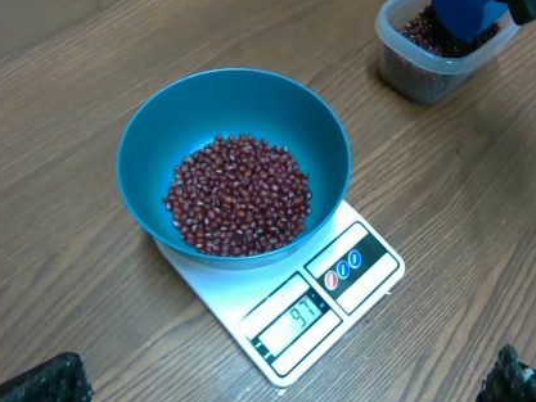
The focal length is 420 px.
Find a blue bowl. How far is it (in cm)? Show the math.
Pixel: (230, 100)
Edge pixels: (161, 91), (308, 238)
Apparent size = sqrt((308 - 161)^2 + (238 - 91)^2) = 208 px
Physical size: about 16.3 cm
Distance from the camera = focal length * physical size / apparent size = 420 * 16.3 / 208 = 32.9 cm
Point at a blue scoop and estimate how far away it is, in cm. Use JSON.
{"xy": [469, 22], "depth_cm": 43.1}
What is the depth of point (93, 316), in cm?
34.3
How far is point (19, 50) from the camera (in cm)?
47.4
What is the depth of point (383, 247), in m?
0.367
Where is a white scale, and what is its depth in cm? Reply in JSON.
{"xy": [287, 305], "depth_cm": 33.8}
